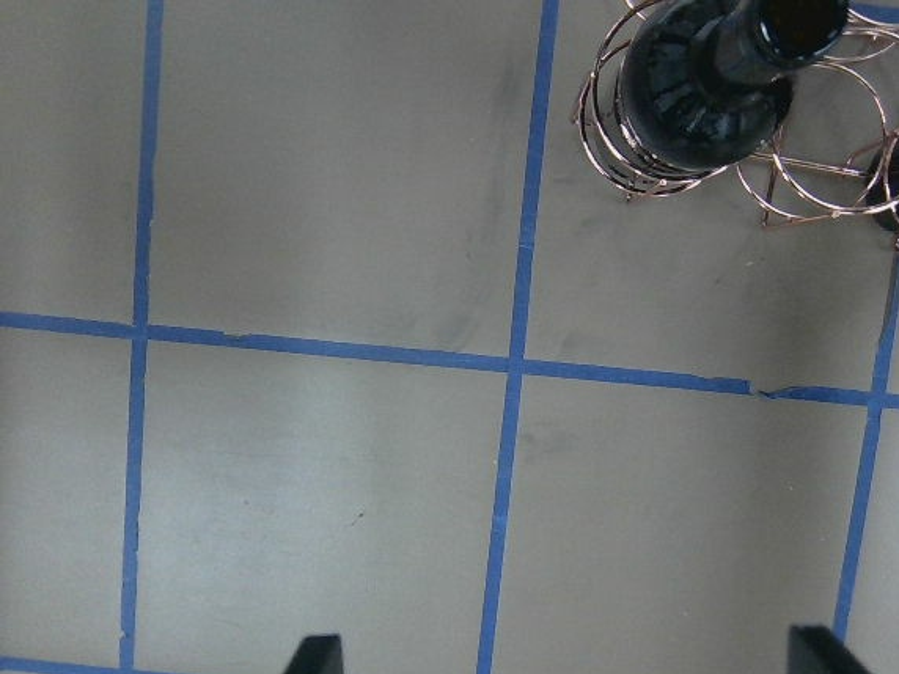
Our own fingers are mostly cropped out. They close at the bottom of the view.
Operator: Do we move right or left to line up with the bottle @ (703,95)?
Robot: Right
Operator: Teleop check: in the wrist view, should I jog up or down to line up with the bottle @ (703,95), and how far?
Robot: Up by 15.5 centimetres
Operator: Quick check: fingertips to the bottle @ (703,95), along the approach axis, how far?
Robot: 13.3 centimetres
